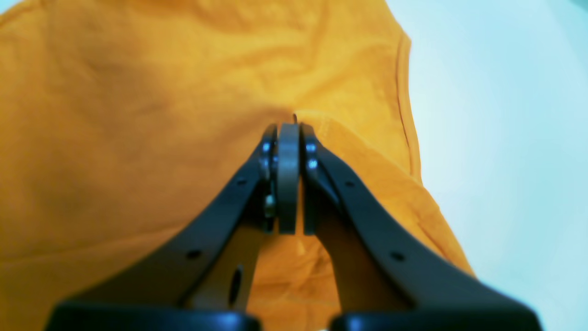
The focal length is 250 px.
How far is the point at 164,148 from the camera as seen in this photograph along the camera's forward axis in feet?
0.599

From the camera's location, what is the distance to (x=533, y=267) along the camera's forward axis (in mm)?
216

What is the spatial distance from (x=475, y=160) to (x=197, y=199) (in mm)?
231

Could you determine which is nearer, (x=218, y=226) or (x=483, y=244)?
(x=218, y=226)

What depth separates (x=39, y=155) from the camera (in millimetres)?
170

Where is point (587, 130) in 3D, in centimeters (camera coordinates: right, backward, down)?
(28.5, -24.0, -3.4)

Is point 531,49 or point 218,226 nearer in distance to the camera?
point 218,226

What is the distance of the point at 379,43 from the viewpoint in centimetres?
20.1

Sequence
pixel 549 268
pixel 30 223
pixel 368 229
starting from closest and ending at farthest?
1. pixel 368 229
2. pixel 30 223
3. pixel 549 268

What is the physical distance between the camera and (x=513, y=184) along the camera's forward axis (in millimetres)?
221

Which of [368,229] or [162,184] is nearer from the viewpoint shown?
[368,229]

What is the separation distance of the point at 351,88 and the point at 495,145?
5.54 inches

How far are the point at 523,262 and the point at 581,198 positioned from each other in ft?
0.295

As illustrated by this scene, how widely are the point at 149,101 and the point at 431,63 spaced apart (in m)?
0.233

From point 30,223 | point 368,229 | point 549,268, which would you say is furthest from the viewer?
point 549,268

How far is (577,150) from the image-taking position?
23.5cm

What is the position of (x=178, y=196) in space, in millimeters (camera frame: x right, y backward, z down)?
(-83, -180, 22)

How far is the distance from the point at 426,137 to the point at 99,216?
0.255 meters

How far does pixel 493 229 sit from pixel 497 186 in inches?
1.46

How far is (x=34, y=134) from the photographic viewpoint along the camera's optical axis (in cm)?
17.1

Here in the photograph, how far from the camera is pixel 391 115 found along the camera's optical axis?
0.205 m

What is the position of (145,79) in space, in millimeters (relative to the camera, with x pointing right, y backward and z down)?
(-111, -186, -64)

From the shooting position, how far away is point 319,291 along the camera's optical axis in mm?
174
